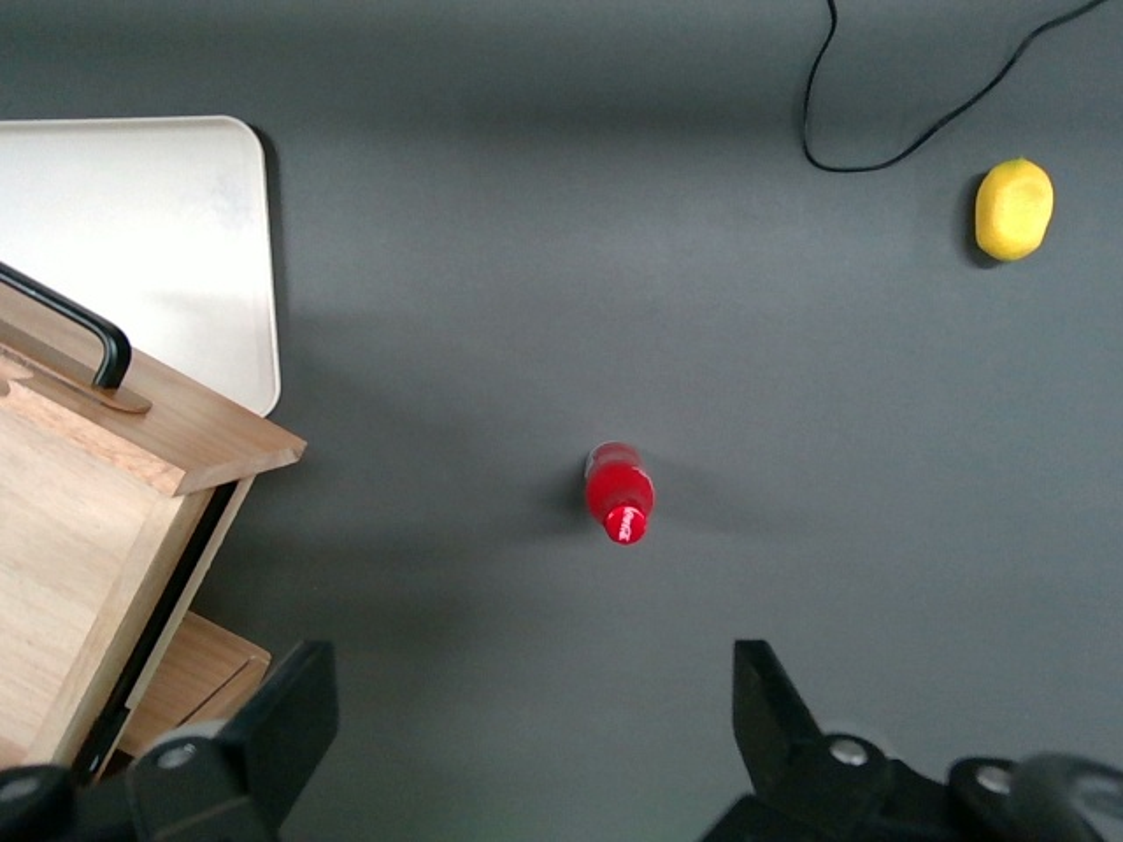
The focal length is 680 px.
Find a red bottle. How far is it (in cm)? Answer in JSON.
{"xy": [618, 483], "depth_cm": 48.1}
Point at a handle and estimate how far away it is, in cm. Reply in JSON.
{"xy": [114, 342], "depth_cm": 35.0}
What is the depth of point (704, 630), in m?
0.64
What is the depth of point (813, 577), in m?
0.63
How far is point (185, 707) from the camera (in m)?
0.53
